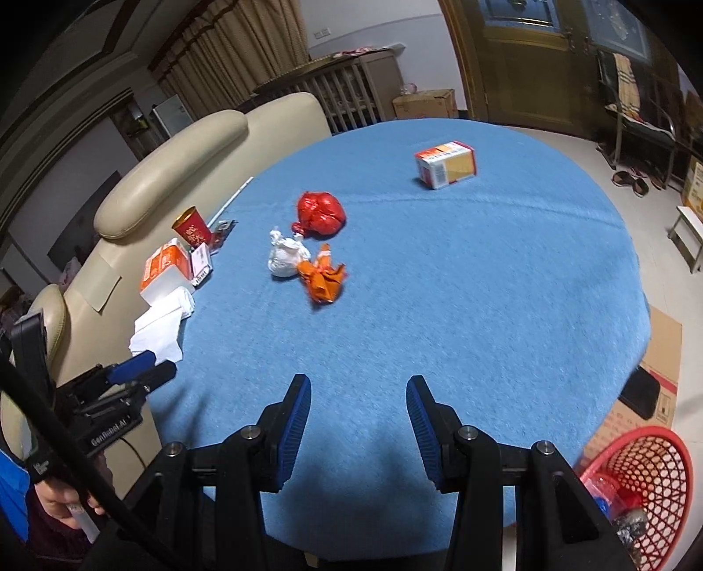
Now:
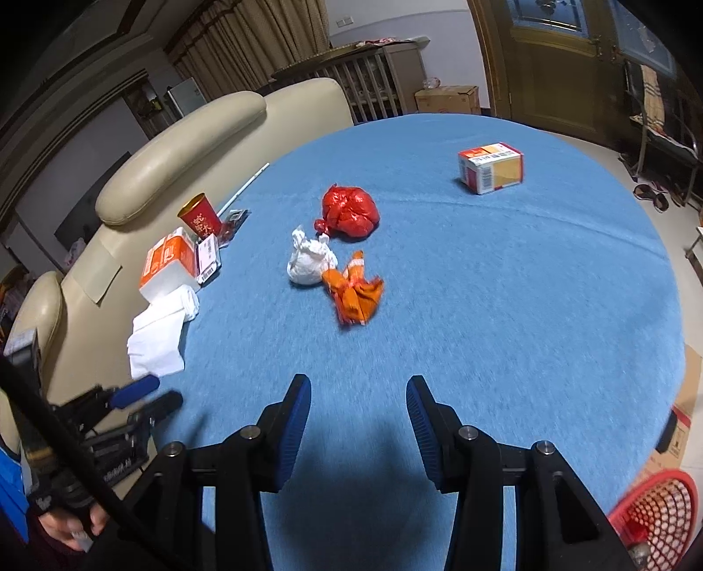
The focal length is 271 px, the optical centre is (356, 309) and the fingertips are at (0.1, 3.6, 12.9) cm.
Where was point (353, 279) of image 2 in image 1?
[321, 266]
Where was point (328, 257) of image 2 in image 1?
[301, 251]
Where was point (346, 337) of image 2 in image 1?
[317, 315]
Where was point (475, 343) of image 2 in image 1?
[424, 310]
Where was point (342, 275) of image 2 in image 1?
[312, 265]
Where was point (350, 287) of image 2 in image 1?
[318, 273]
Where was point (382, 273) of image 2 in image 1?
[347, 262]
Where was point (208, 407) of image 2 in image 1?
[203, 387]
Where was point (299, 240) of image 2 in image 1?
[276, 238]
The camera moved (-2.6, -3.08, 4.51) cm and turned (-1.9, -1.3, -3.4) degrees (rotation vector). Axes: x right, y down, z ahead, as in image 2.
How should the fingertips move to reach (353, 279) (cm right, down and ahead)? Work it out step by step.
In image 1: (321, 266)
Lens distortion: small
Without the rotation = (321, 266) rotated by (1.9, 1.3, 3.4) degrees = (330, 255)
Disparity in y = 255 - 279 = -24 px
Pixels from centre = 255 - 309 = -54 px
Depth = (focal length · move down - pixels from centre · move ahead) / disparity = (271 · (-3.08) - (-54) · 4.51) / (-24) = (-834.68 - (-243.54)) / (-24) = -591.14 / (-24) = 24.6 cm
Right of the camera = (x - centre x) · depth / focal length = (353 - 356) · 24.6 / 271 = -0.3 cm
Down from the camera = (y - centre y) · depth / focal length = (279 - 309) · 24.6 / 271 = -2.7 cm
Offset = (right, down, depth) - fingertips = (-0.3, -2.7, 24.6) - (0.1, 3.6, 12.9) = (-0.4, -6.3, 11.7) cm
Between the fingers? no
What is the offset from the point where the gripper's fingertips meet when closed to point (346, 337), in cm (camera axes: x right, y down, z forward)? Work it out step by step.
In image 1: (317, 315)
Lens distortion: small
Without the rotation = (317, 315) rotated by (1.9, 1.3, 3.4) degrees = (323, 304)
Disparity in y = 304 - 337 = -33 px
Pixels from centre = 304 - 309 = -5 px
Depth = (focal length · move down - pixels from centre · move ahead) / disparity = (271 · (-3.08) - (-5) · 4.51) / (-33) = (-834.68 - (-22.55)) / (-33) = -812.13 / (-33) = 24.6 cm
Right of the camera = (x - centre x) · depth / focal length = (346 - 356) · 24.6 / 271 = -0.9 cm
Down from the camera = (y - centre y) · depth / focal length = (337 - 309) · 24.6 / 271 = 2.5 cm
Offset = (right, down, depth) - fingertips = (-0.9, 2.5, 24.6) - (0.1, 3.6, 12.9) = (-1.0, -1.1, 11.7) cm
Between the fingers? no
